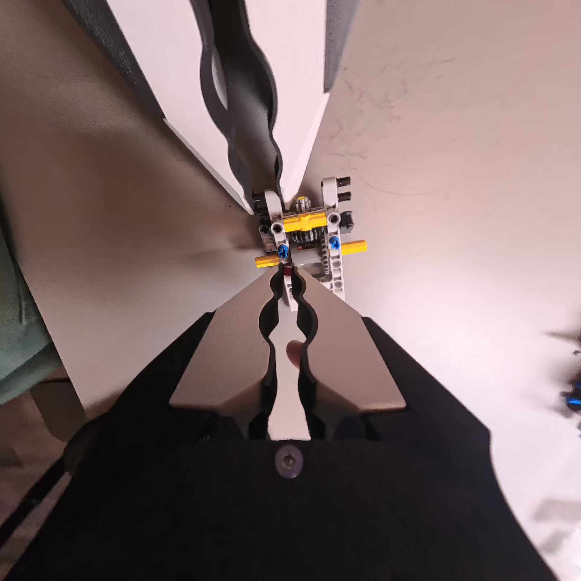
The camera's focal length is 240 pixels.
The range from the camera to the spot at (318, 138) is 15cm.
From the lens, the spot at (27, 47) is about 14cm away.
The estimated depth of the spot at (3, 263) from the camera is 17cm.
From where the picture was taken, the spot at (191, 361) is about 8cm away.
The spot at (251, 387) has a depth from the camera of 7cm.
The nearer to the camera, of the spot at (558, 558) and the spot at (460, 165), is the spot at (460, 165).
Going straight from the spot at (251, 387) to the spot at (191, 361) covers 2cm.
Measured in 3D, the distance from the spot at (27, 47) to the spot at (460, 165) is 26cm.
